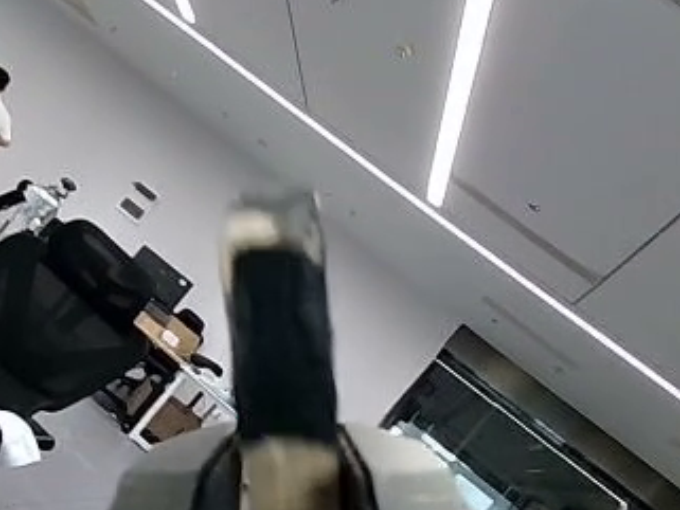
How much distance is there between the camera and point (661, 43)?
7.268ft

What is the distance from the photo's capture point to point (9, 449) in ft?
3.584

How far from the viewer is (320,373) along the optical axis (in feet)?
0.272

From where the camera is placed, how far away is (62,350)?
4.871 feet

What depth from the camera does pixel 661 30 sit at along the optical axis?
7.137ft

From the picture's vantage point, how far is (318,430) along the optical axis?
3.21 inches
